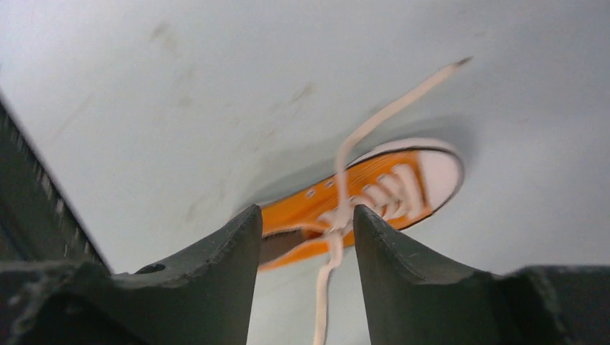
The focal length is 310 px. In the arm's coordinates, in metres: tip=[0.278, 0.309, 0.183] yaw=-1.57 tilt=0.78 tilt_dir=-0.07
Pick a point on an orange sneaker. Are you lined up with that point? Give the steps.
Orange sneaker: pixel (405, 177)
Where the gripper would land if lowered vertically: (297, 173)
Error right in the image ~ 0.094 m
Error up in the image ~ 0.000 m
Image right, in the arm's axes = (cos(yaw), sin(yaw)) = (cos(-1.57), sin(-1.57)) = (0.001, -1.000)
Image up, in the arm's axes = (-sin(yaw), cos(yaw)) = (1.000, 0.001)
Move = error right * image right + error up * image up = 0.094 * (0.001, -1.000) + 0.000 * (1.000, 0.001) = (0.000, -0.094) m
Target = tip + move = (0.278, 0.309) + (0.000, -0.094) = (0.278, 0.215) m
Distance to move = sqrt(0.000**2 + (-0.094)**2) = 0.094 m
Lined up (within 0.02 m)? 0.094 >= 0.02, so no
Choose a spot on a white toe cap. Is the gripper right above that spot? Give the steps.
White toe cap: pixel (439, 163)
Where the gripper would land if lowered vertically: (297, 173)
Error right in the image ~ 0.131 m
Error up in the image ~ 0.011 m
Image right, in the arm's axes = (cos(yaw), sin(yaw)) = (cos(-1.57), sin(-1.57)) = (0.001, -1.000)
Image up, in the arm's axes = (-sin(yaw), cos(yaw)) = (1.000, 0.001)
Move = error right * image right + error up * image up = 0.131 * (0.001, -1.000) + 0.011 * (1.000, 0.001) = (0.011, -0.131) m
Target = tip + move = (0.278, 0.309) + (0.011, -0.131) = (0.289, 0.178) m
Distance to move = sqrt(0.011**2 + (-0.131)**2) = 0.131 m
Lined up (within 0.02 m)? 0.131 >= 0.02, so no
